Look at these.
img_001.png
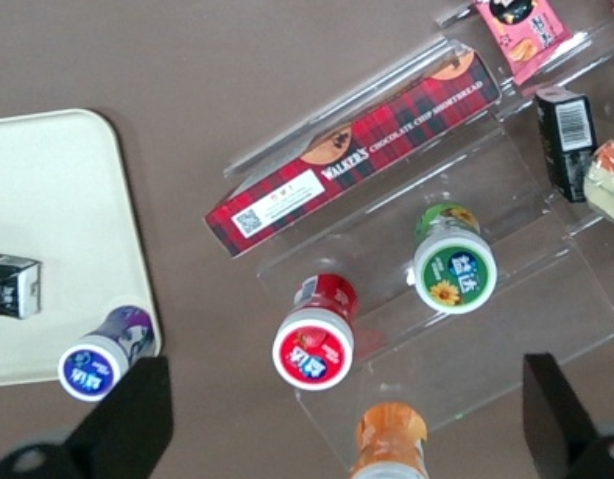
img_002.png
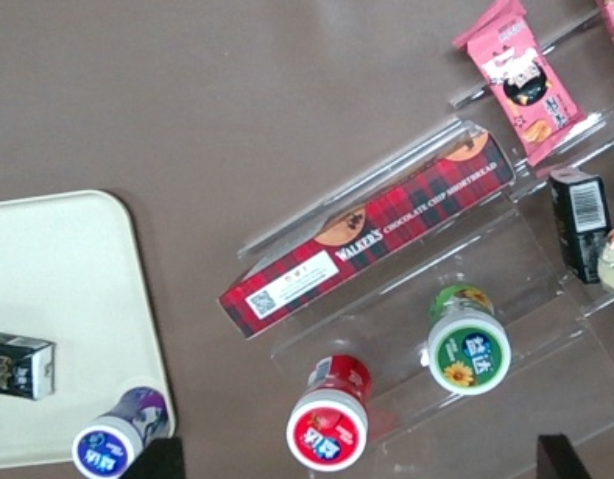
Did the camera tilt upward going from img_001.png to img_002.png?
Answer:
yes
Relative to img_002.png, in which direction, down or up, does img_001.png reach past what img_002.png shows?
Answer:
down
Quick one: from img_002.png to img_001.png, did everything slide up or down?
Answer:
up
